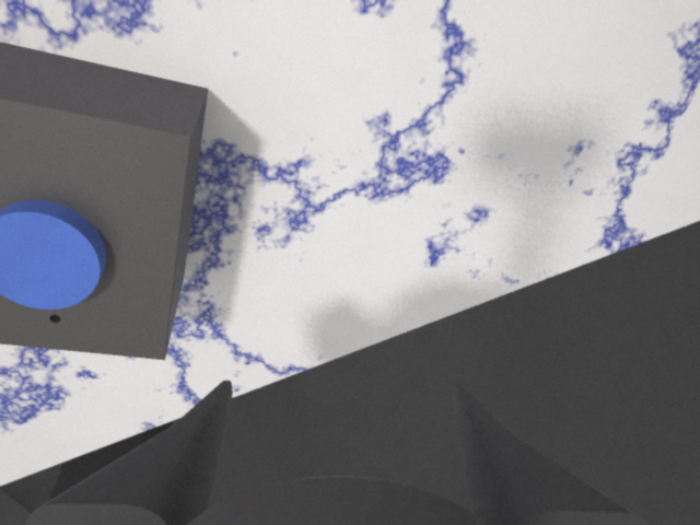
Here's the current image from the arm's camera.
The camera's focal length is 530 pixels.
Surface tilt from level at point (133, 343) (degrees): 0 deg
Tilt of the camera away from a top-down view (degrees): 32 deg
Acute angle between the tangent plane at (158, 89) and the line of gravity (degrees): 0 deg
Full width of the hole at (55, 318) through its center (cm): 0.4cm
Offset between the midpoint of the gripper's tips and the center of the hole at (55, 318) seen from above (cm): 11.5cm
